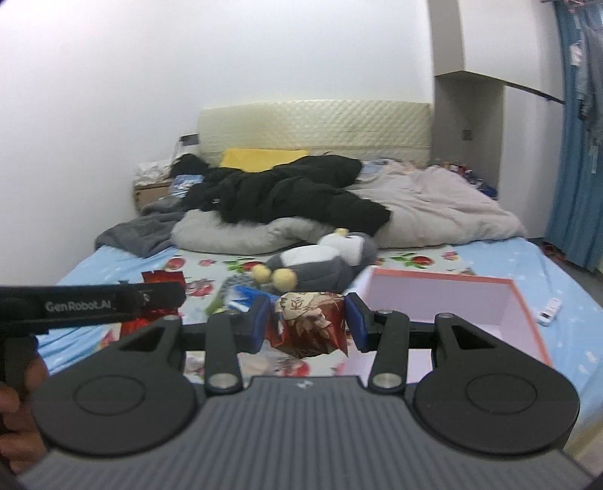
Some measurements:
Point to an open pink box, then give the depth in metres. column 524, row 320, 0.36 m
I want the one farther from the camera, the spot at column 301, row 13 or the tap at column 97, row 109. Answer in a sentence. The camera can't see the tap from here.
